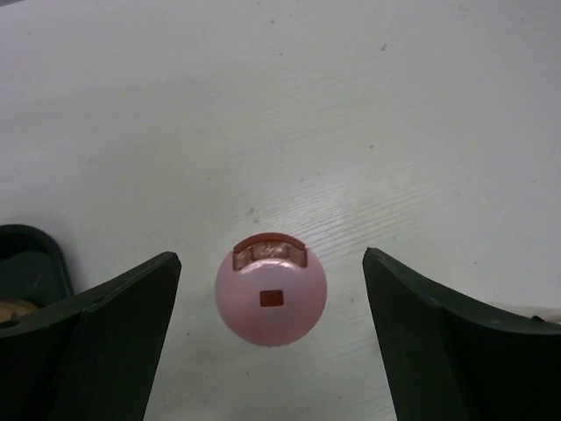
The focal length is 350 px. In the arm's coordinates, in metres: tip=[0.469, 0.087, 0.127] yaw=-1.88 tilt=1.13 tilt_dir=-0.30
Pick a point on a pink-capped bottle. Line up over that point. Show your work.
Pink-capped bottle: at (270, 298)
Spot straight below the gripper: (270, 258)
Gap right in the image ≈ 0.000 m
Gap up in the image ≈ -0.018 m
Image right, in the arm's axes = (cos(yaw), sin(yaw)) = (cos(-1.88), sin(-1.88)) = (-0.304, -0.953)
Image up, in the arm's axes = (-sin(yaw), cos(yaw)) = (0.953, -0.304)
Move = gap right · image right + gap up · image up = 0.000 · (-0.304, -0.953) + (-0.018) · (0.953, -0.304) = (-0.017, 0.005) m
Target = tip + move = (0.469, 0.087) + (-0.017, 0.005) = (0.452, 0.092) m
Length of the move = √((-0.017)² + 0.005²) = 0.018 m
Lined up to begin with (within 0.02 m)? 0.018 < 0.02, so yes
